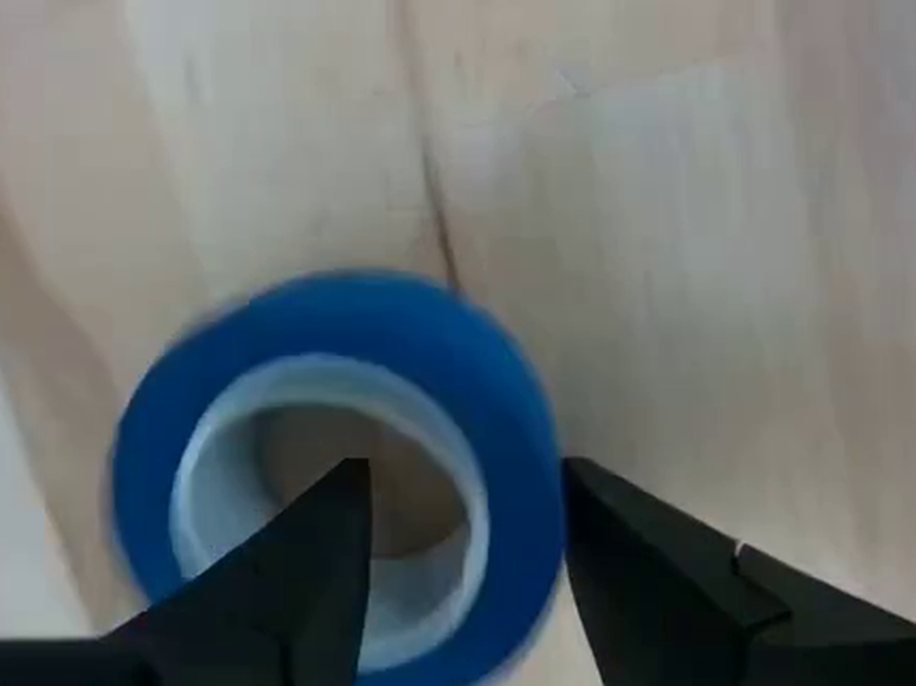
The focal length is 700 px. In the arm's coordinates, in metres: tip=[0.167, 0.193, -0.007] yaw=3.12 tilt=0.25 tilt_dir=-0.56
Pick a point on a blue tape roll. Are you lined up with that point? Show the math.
Blue tape roll: at (373, 318)
Going straight down, the gripper lands at: (483, 496)
Gap right in the picture: about -0.014 m
Gap up in the picture: about 0.030 m
Picture right, in the arm's axes = (cos(yaw), sin(yaw)) = (cos(3.12), sin(3.12)) = (-1.000, 0.022)
Picture up, in the arm's axes = (-sin(yaw), cos(yaw)) = (-0.022, -1.000)
Move = gap right * picture right + gap up * picture up = -0.014 * (-1.000, 0.022) + 0.030 * (-0.022, -1.000) = (0.013, -0.030) m
Goal = tip + move = (0.167, 0.193) + (0.013, -0.030) = (0.180, 0.163) m
Distance to move = sqrt(0.013^2 + (-0.030)^2) = 0.033 m
Lined up (within 0.02 m)? 0.033 >= 0.02, so no
